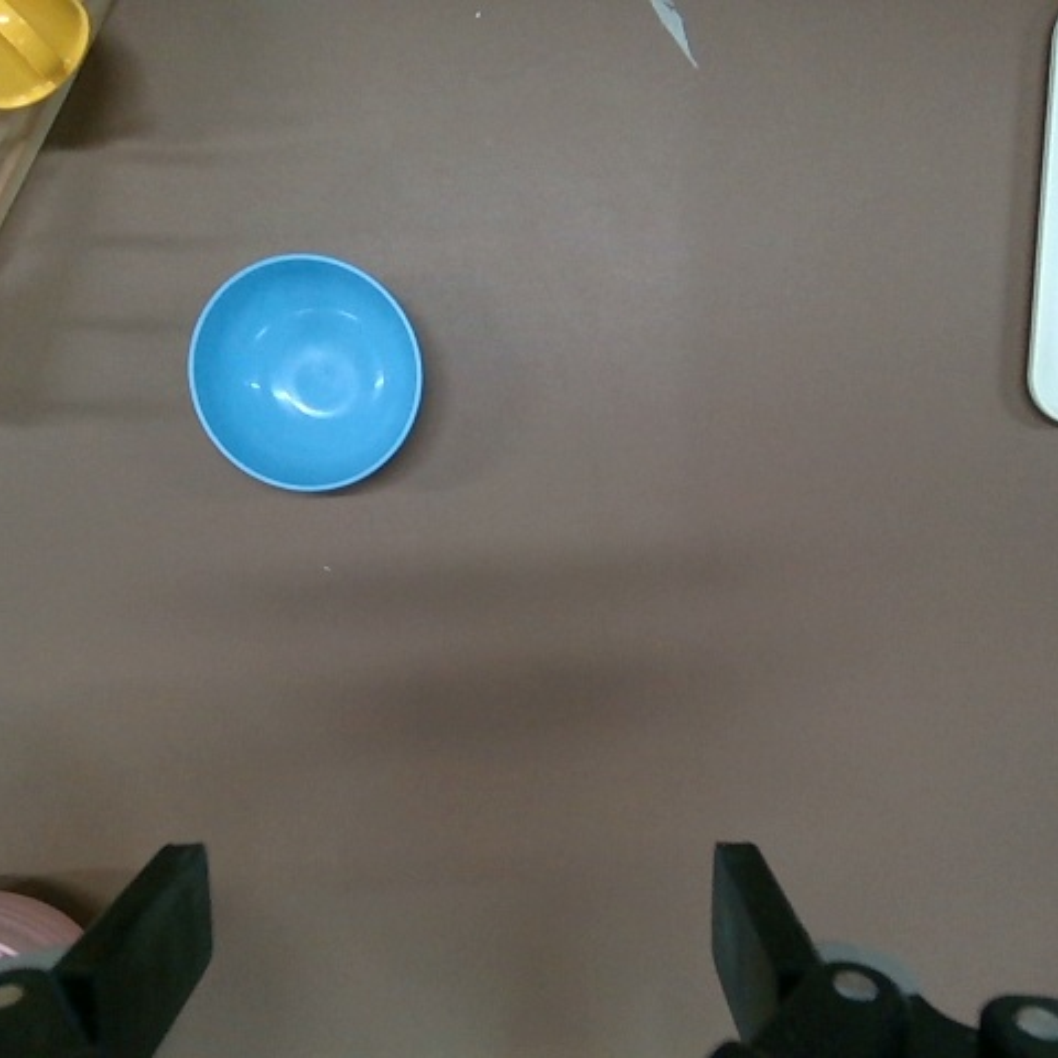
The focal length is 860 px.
width (the blue bowl located at x=303, y=353):
14 cm
